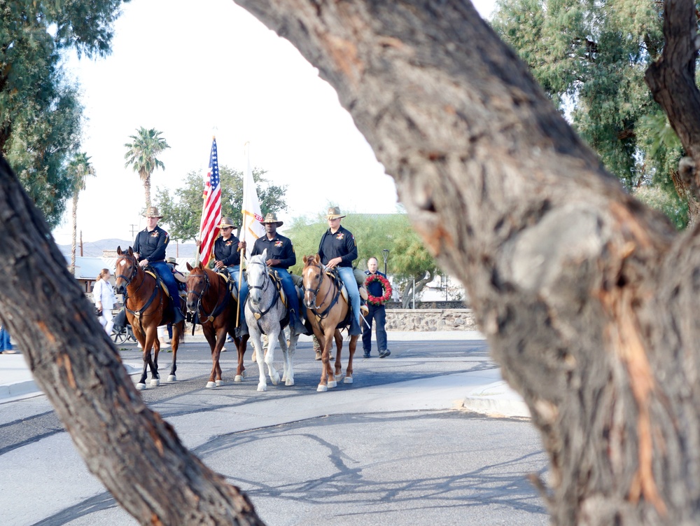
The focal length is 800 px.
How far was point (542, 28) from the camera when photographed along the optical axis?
25.3 m

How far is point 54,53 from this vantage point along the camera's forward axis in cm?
2262

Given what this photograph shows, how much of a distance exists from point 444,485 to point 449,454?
1.28m

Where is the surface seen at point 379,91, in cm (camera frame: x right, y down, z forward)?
(6, -37, 171)

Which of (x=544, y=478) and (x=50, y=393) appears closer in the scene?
(x=50, y=393)

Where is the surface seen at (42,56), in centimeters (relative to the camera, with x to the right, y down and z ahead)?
(-832, -559, 2153)

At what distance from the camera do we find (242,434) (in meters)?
9.46

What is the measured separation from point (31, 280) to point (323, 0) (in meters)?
1.00

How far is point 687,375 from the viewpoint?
1390mm

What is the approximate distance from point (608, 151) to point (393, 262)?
33.1 meters

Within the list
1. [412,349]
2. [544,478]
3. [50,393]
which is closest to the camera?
[50,393]

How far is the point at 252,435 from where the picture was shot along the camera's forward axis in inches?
370

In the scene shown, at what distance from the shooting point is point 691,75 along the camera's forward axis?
3227 millimetres

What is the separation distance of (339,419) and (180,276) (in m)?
6.77

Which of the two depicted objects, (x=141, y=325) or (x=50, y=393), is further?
(x=141, y=325)

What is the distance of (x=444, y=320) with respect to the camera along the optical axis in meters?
34.3

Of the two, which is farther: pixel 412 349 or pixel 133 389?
pixel 412 349

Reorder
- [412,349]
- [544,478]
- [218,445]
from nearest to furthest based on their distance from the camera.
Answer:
[544,478], [218,445], [412,349]

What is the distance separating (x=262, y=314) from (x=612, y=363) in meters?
12.2

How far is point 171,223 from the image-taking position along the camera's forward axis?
174 ft

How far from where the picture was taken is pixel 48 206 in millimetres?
24797

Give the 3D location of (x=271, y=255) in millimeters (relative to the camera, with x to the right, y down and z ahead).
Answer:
(-1443, -142, 14711)

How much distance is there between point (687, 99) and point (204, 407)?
956 centimetres
